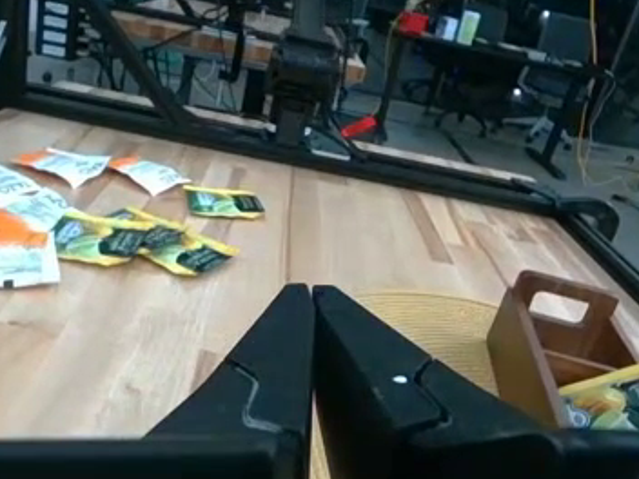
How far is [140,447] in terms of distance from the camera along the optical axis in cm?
3.4

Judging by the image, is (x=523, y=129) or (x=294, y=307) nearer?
(x=294, y=307)

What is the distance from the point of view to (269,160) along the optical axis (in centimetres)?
75.3

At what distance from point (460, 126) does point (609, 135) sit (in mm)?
981

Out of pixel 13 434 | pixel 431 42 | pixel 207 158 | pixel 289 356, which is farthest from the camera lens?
pixel 431 42

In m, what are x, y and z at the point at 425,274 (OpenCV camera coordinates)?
(0.097, 0.032, 0.562)

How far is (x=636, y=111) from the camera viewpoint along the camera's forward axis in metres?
4.076

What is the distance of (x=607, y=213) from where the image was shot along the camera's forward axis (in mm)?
790

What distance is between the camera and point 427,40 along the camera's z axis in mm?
3505

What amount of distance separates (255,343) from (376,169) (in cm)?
70.9

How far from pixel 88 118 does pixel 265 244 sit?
34.9 cm

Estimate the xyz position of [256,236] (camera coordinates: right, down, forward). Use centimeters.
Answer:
(-6.0, -0.3, 54.9)

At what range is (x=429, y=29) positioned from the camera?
3496mm

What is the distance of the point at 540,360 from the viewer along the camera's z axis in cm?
37.3

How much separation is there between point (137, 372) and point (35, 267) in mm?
128

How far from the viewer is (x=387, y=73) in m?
3.589

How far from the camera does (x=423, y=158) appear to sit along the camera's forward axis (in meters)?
0.856

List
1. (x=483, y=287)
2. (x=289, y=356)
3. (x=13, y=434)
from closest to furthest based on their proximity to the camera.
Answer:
(x=289, y=356) < (x=13, y=434) < (x=483, y=287)

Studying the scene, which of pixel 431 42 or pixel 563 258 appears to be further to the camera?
pixel 431 42

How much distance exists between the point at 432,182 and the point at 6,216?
1.719 feet

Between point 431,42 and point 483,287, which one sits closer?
point 483,287

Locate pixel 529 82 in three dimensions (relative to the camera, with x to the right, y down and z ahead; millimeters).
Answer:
(1315, -995, 3800)

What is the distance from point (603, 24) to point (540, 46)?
1.525 feet
